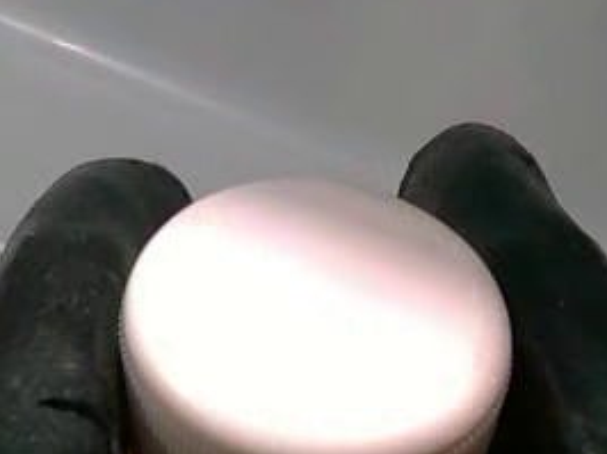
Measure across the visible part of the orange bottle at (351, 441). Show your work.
Real size ≈ 2.4 cm
Edge pixels: (136, 439), (487, 443)
Size in pixels = √((487 - 136)² + (443 - 439)²) = 351 px
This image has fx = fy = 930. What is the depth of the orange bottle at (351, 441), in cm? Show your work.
Depth = focal length × real size / size in pixels = 930 × 2.4 / 351 = 6.4 cm
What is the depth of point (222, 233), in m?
0.070
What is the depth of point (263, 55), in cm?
18.9
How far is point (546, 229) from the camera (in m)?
0.074
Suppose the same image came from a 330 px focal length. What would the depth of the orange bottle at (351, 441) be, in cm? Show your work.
Depth = focal length × real size / size in pixels = 330 × 2.4 / 351 = 2.3 cm
